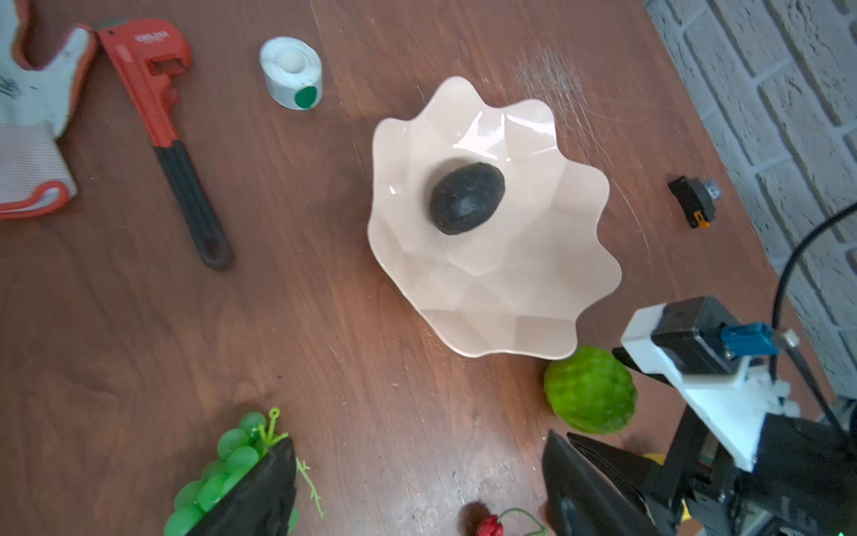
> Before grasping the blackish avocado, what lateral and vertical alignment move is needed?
0.043 m to the right and 0.023 m up.
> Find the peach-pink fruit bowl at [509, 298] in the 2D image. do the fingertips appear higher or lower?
Lower.
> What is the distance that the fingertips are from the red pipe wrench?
0.325 m.
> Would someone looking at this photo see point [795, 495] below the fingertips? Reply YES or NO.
YES.
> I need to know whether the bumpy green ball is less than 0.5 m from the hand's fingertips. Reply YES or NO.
YES.
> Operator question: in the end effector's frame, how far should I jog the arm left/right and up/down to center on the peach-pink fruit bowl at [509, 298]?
0.088 m to the right and 0.061 m down.
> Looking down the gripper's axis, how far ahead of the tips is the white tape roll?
0.293 m.
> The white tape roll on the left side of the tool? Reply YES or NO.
YES.
